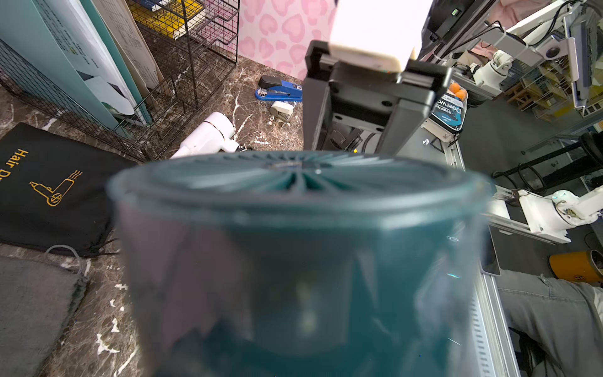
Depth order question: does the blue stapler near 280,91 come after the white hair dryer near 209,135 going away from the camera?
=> yes
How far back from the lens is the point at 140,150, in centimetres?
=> Looks like 46.3cm.
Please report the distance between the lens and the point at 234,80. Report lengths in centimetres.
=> It's 63.7cm away.
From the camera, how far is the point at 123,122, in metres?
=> The point at 123,122 sits about 0.438m away.
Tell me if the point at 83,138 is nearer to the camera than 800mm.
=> yes
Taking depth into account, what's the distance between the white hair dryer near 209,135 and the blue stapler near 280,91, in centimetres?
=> Around 27.7cm, point to point.
